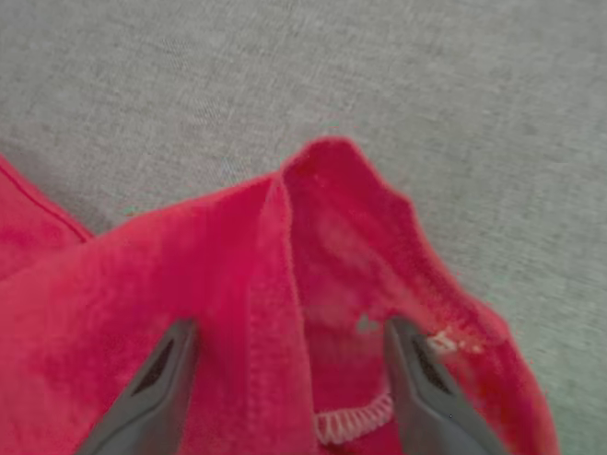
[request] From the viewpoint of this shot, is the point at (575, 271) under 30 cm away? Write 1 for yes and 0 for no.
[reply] 1
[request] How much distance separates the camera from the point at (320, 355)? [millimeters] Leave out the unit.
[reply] 112
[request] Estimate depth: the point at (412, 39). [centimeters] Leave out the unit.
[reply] 14.9
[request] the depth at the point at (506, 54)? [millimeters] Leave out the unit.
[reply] 148
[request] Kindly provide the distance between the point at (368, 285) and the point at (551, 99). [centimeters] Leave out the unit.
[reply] 8.2
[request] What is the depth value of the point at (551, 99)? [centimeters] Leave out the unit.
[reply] 14.2
